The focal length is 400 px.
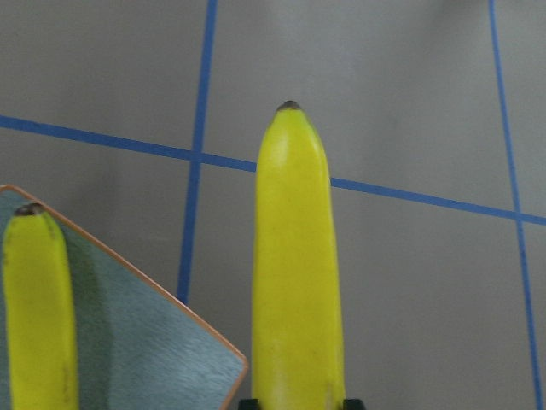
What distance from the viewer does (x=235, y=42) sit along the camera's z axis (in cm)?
41.8

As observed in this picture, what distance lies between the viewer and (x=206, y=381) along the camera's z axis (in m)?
0.28

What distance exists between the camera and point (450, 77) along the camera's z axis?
1.681 feet

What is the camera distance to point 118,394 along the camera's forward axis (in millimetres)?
267

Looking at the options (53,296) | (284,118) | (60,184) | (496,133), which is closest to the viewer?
(284,118)

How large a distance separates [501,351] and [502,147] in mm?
255

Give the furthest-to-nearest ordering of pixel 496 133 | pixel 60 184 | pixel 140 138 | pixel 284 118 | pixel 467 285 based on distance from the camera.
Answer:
pixel 496 133
pixel 467 285
pixel 140 138
pixel 60 184
pixel 284 118

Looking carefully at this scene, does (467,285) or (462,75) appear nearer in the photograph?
(467,285)

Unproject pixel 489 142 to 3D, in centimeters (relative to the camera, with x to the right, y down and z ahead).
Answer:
(27.9, -8.3, 51.1)

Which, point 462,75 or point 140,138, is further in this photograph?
point 462,75

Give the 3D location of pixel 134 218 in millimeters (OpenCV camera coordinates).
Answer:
(-121, 10, 347)

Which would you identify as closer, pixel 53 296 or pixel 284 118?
pixel 284 118

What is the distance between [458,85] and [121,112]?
1.362ft

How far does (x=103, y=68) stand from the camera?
366 mm

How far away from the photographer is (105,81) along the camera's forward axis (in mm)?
364

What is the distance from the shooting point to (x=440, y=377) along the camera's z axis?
0.41 m

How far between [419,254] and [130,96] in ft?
1.11

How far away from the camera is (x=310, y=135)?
19.2 cm

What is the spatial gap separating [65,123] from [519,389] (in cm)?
54.5

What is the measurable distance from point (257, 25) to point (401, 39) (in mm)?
191

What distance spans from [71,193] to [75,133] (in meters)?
0.05

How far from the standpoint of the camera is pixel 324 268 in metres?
0.17

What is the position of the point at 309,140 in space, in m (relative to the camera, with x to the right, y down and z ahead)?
(0.017, -0.032, 0.190)
